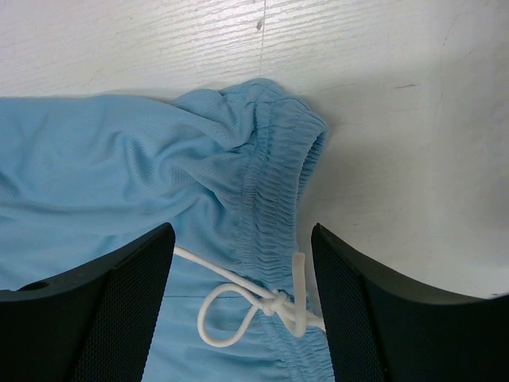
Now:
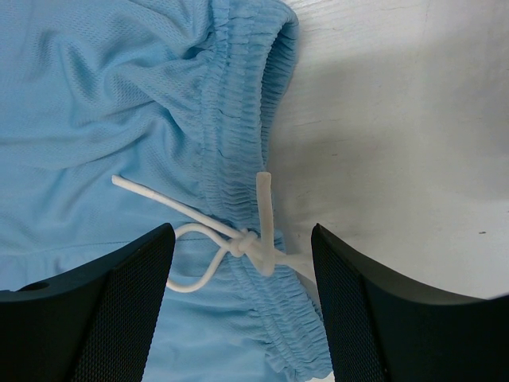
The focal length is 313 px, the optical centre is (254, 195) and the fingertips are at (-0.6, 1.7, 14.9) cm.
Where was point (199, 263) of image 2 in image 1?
[233, 318]
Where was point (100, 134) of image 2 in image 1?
[150, 206]
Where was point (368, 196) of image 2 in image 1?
[386, 260]
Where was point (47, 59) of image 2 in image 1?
[112, 149]
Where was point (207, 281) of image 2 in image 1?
[242, 335]
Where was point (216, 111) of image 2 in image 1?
[255, 194]
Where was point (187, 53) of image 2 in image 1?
[233, 148]
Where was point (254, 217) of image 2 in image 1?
[285, 280]
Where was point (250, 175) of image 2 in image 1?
[284, 249]
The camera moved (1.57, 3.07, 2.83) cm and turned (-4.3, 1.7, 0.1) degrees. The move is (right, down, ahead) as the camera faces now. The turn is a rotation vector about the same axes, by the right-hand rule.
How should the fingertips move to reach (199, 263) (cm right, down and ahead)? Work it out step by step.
Same point in image 1: (233, 318)
Lens distortion: small
Without the rotation = (233, 318) rotated by (4.3, -1.7, -0.1) degrees = (225, 292)
Shift in y = 292 - 263 = 29 px
Pixels from centre = 292 - 195 = 97 px
Depth = (focal length * move down - pixels from centre * move ahead) / shift = (313 * 3.07 - 97 * 2.83) / 29 = (960.91 - 274.51) / 29 = 686.4 / 29 = 23.7 cm
Right of the camera = (x - centre x) * depth / focal length = (199 - 254) * 23.7 / 313 = -4.2 cm
Down from the camera = (y - centre y) * depth / focal length = (263 - 195) * 23.7 / 313 = 5.1 cm
From the fingertips = (right, down, depth) - fingertips = (-4.2, 5.1, 23.7) - (-0.6, 1.7, 14.9) = (-3.6, 3.4, 8.8) cm
Between the fingers? no
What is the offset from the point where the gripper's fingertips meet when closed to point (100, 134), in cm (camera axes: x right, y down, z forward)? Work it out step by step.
Same point in image 1: (150, 206)
Lens distortion: small
Without the rotation = (150, 206) rotated by (4.3, -1.7, -0.1) degrees = (140, 183)
Shift in y = 183 - 134 = 49 px
Pixels from centre = 183 - 195 = -12 px
Depth = (focal length * move down - pixels from centre * move ahead) / shift = (313 * 3.07 - (-12) * 2.83) / 49 = (960.91 - (-33.96)) / 49 = 994.87 / 49 = 20.3 cm
Right of the camera = (x - centre x) * depth / focal length = (100 - 254) * 20.3 / 313 = -10.0 cm
Down from the camera = (y - centre y) * depth / focal length = (134 - 195) * 20.3 / 313 = -4.0 cm
From the fingertips = (right, down, depth) - fingertips = (-10.0, -4.0, 20.3) - (-0.6, 1.7, 14.9) = (-9.4, -5.7, 5.4) cm
Between the fingers? no
